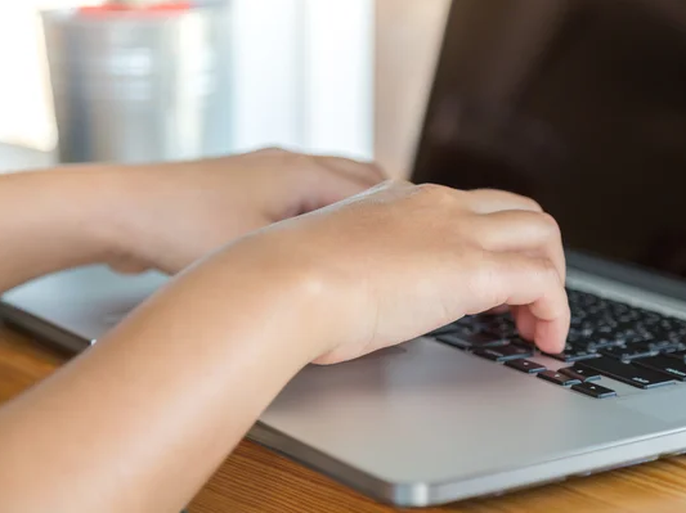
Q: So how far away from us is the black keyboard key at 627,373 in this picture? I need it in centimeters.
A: 57.5 cm
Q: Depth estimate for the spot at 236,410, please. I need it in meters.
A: 0.500 m
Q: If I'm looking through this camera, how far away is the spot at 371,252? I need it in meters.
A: 0.543 m
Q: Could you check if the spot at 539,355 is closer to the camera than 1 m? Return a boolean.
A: True
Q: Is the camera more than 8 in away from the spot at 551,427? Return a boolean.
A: True
